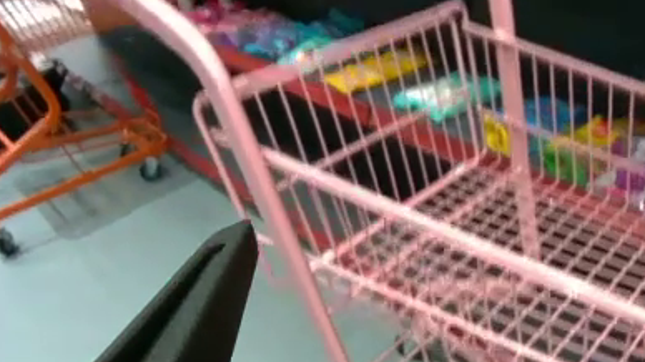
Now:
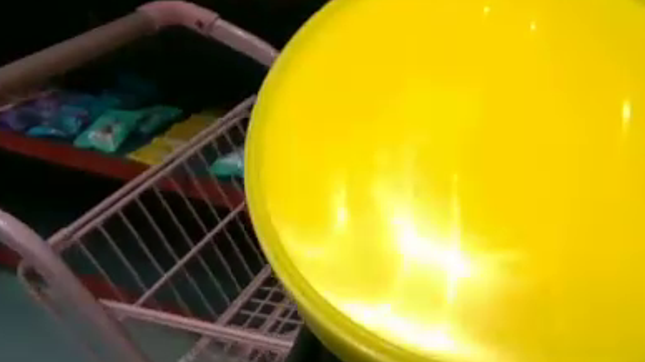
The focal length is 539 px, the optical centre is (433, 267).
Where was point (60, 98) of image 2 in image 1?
[276, 24]
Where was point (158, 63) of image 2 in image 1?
[368, 1]
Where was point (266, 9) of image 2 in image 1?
out of view
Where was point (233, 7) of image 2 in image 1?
out of view
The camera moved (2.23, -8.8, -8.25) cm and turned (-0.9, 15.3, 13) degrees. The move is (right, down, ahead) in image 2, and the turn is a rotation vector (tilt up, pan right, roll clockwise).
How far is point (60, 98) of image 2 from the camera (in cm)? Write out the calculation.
In image 1: (276, 24)
Lens distortion: too large to triangulate
Estimated depth: about 120.1 cm
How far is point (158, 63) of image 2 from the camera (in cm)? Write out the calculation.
In image 1: (368, 1)
Lens distortion: small
Without the rotation = (368, 1) rotated by (0.9, -15.3, -13) degrees = (146, 7)
Shift in y = 7 - 63 = -56 px
Pixels from centre = 7 - 267 = -260 px
Depth = (focal length * move down - pixels from centre * move ahead) / shift = (539 * (-8.8) - (-260) * (-8.25)) / (-56) = (-4743.2 - 2145) / (-56) = -6888.2 / (-56) = 123.0 cm
